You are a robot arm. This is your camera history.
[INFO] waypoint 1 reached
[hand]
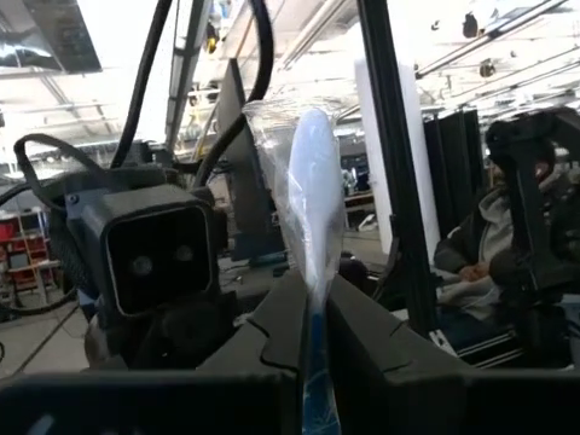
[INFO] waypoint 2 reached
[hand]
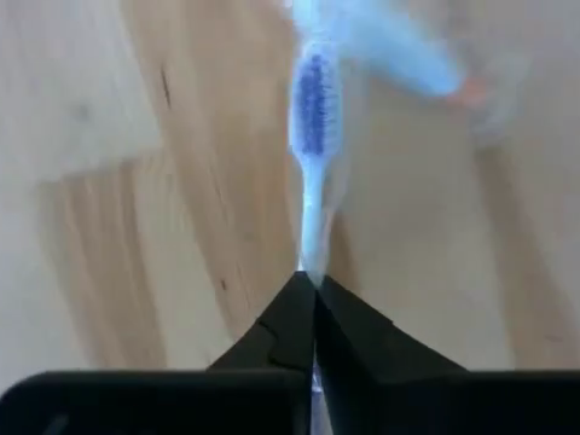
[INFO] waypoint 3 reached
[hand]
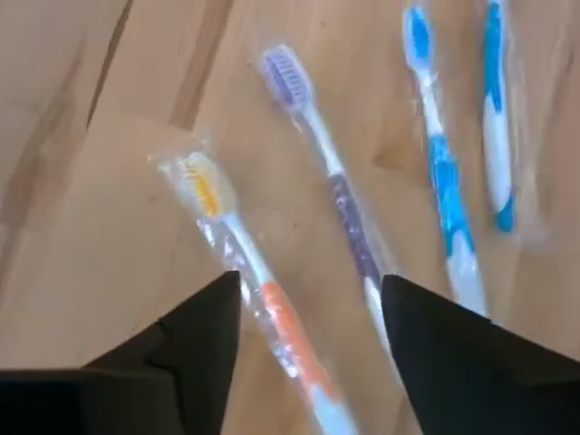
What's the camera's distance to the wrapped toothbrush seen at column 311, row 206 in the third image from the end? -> 101 millimeters
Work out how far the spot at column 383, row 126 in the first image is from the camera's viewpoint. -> 576 millimeters
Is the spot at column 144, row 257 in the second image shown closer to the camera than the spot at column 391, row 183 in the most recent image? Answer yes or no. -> yes
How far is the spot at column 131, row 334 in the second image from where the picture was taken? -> 116 millimeters
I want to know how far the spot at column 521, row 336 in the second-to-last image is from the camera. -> 130 millimeters
